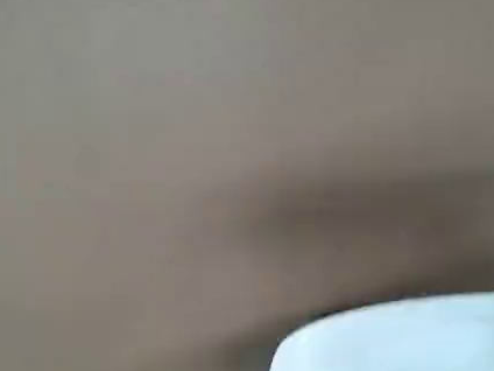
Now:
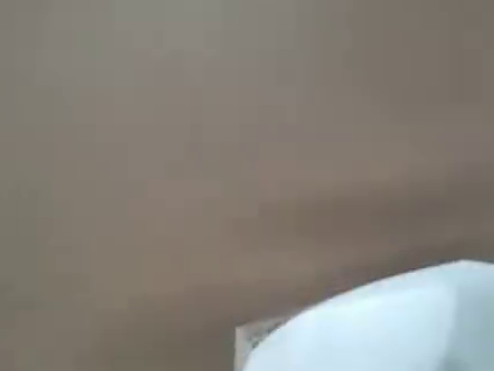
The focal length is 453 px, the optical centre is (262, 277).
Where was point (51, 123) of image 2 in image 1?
out of view
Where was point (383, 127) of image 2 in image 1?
[362, 9]
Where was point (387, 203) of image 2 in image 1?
[384, 139]
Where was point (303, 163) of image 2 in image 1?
[241, 92]
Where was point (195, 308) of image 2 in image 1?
[123, 339]
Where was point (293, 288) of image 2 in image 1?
[259, 292]
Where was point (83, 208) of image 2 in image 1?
out of view
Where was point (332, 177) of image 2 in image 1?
[291, 109]
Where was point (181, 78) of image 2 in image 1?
out of view
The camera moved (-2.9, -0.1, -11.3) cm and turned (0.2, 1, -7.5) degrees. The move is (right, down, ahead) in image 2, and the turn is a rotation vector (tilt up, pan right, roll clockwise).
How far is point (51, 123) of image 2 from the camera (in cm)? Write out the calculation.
Same point in image 1: out of view, so can't triangulate
Depth by eye ≈ 30.4 cm
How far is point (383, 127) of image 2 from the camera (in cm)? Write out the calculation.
Same point in image 1: (362, 9)
Lens distortion: small
Without the rotation = (362, 9) rotated by (-0.2, -1, 7.5) degrees = (387, 27)
Shift in y = 27 - 127 = -100 px
Pixels from centre = 27 - 277 = -250 px
Depth = (focal length × move down - pixels from centre × move ahead) / shift = (453 × (-0.1) - (-250) × (-11.3)) / (-100) = (-45.3 - 2825) / (-100) = -2870.3 / (-100) = 28.7 cm
